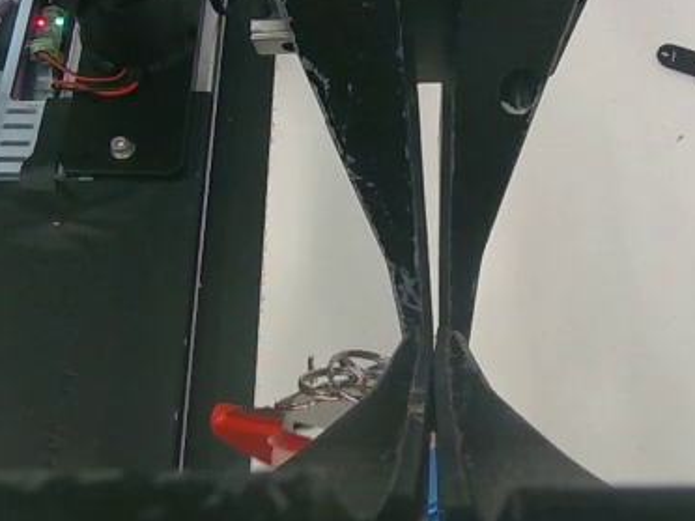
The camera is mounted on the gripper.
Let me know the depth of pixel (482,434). 9.1 cm
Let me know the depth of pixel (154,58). 46.7 cm
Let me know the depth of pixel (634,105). 48.0 cm
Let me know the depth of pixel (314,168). 45.4 cm
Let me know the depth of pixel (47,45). 48.9 cm
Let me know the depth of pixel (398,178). 14.2 cm
